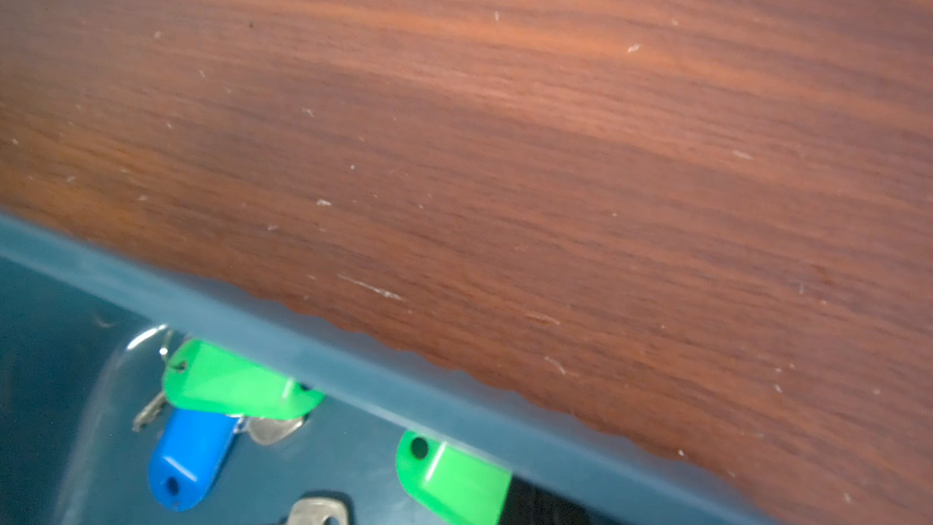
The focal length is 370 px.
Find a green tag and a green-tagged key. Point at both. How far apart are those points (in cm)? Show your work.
Green tag: pixel (456, 484), depth ~ 10.0 cm
Green-tagged key: pixel (216, 381), depth ~ 11.4 cm
Offset in the image plane ~ 8.0 cm
Depth offset = 11.4 - 10.0 = 1.4 cm
Straight-line distance = sqrt(offset in the image plane**2 + depth offset**2) = sqrt(8.0**2 + 1.4**2) = 8.1 cm
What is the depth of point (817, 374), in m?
0.105
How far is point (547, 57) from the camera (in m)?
0.129
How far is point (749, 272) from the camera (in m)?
0.111
